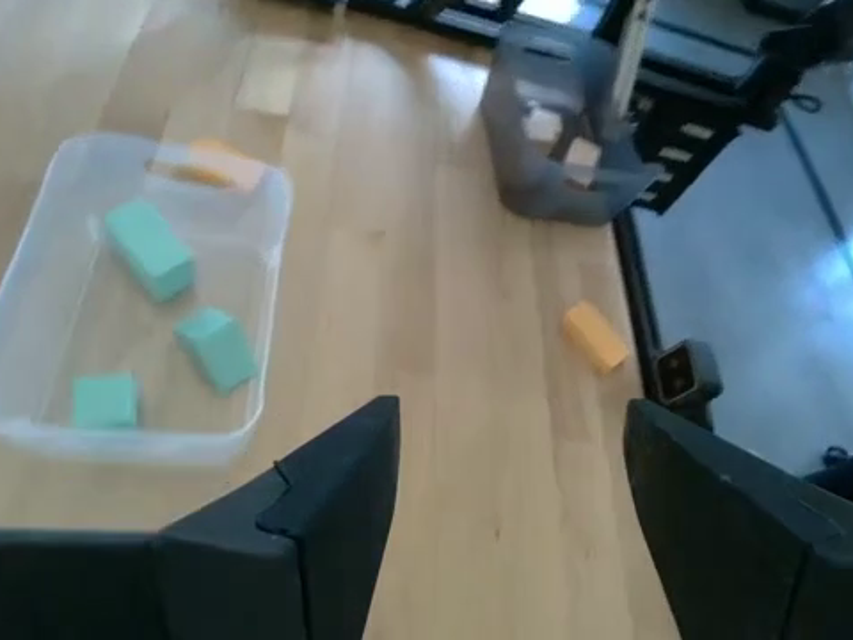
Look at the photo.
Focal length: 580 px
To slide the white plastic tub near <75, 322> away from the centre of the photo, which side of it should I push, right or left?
Right.
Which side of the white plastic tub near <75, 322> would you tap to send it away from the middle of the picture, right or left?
Right.
